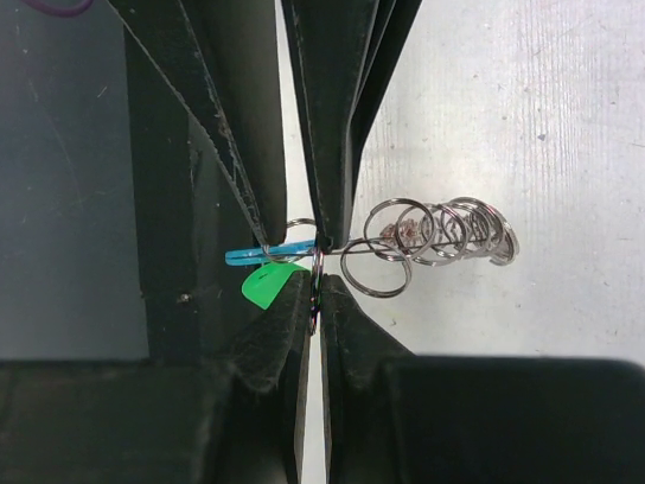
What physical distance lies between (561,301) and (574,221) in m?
0.063

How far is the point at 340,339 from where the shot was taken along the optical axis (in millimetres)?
90

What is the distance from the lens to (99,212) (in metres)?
0.497

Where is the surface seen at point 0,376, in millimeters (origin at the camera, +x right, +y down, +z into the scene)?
(-23, 9, 33)

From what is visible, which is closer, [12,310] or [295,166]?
[295,166]

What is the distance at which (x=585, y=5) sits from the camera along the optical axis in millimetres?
328

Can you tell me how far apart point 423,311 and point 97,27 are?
16.78 inches

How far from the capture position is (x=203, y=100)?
98mm

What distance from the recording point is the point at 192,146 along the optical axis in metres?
0.447

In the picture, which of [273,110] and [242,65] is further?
[273,110]

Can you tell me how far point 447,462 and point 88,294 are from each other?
55.7 cm

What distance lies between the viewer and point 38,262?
536mm

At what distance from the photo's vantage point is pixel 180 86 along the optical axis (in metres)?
0.096

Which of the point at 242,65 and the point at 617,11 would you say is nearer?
the point at 242,65

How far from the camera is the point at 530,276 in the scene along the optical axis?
0.365 metres

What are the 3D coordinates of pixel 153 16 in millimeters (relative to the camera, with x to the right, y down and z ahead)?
(-31, -42, 85)

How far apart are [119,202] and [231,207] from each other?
5.24 inches
